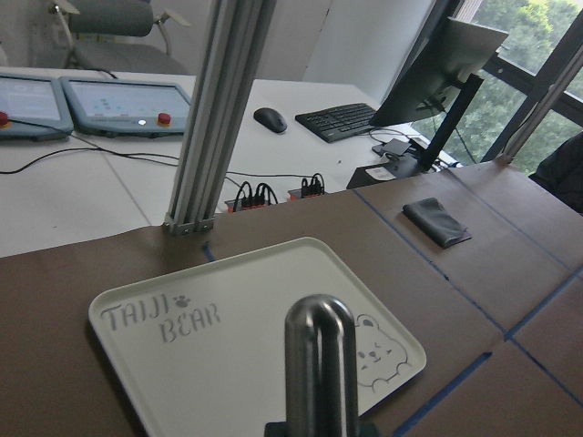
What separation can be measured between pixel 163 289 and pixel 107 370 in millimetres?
99

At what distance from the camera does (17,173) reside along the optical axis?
2.244 feet

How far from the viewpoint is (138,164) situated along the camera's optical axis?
0.774m

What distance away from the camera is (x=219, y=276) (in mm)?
495

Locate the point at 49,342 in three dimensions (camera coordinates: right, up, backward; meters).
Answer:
(-0.214, -0.107, -0.373)

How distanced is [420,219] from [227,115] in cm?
45.7

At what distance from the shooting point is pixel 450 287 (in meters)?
0.617

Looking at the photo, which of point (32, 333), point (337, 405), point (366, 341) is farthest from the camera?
point (366, 341)

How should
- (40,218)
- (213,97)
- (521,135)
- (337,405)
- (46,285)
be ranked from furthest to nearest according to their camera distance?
1. (521,135)
2. (40,218)
3. (213,97)
4. (46,285)
5. (337,405)

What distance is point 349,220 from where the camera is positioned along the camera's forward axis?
670 millimetres

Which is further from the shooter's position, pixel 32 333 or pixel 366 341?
pixel 366 341

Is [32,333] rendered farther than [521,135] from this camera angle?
No

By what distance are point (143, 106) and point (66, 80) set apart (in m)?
0.158

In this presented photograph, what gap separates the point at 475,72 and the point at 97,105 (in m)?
0.858

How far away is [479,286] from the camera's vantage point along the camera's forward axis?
25.43 inches

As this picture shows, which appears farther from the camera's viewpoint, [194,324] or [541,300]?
[541,300]

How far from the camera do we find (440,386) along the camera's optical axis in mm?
492

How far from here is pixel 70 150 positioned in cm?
73.8

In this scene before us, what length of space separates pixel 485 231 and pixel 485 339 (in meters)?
0.250

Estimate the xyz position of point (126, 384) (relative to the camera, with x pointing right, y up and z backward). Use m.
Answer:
(-0.147, -0.145, -0.374)

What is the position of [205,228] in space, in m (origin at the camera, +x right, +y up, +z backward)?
(-0.117, -0.009, -0.571)

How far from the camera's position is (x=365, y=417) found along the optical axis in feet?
1.438

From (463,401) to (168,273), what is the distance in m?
0.371
